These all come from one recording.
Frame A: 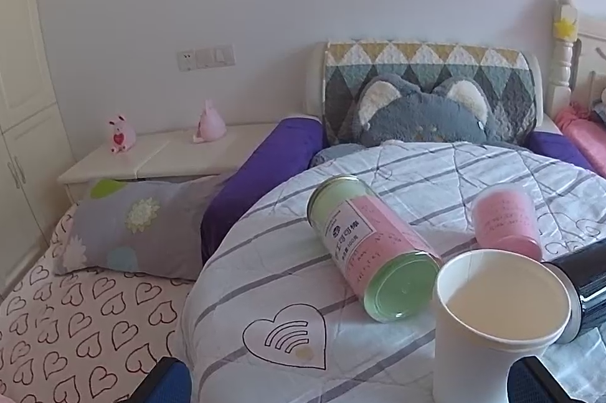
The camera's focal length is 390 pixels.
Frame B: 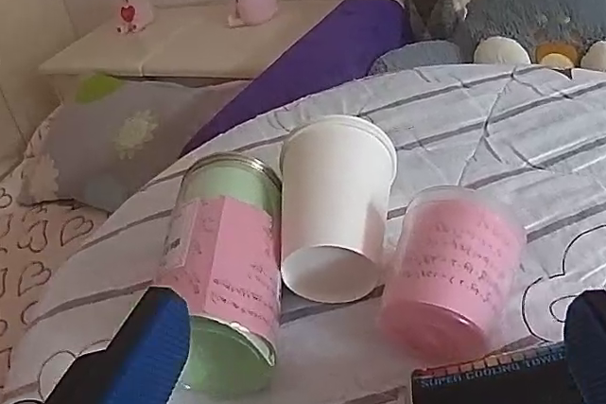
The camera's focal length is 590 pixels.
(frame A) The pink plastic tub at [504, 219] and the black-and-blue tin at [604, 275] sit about 0.100 m from each other.
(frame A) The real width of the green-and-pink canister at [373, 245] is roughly 0.062 m.
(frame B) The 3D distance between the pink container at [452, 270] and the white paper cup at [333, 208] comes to 0.078 m.
